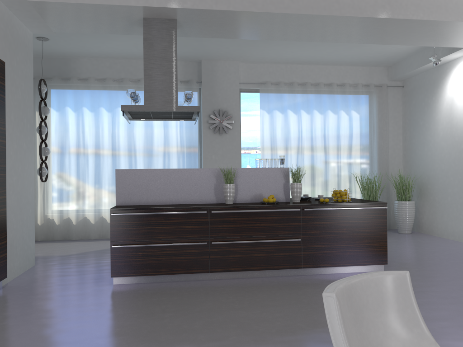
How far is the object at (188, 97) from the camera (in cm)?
530.5
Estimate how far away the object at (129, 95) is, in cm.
515.7
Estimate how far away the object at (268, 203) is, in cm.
496.5
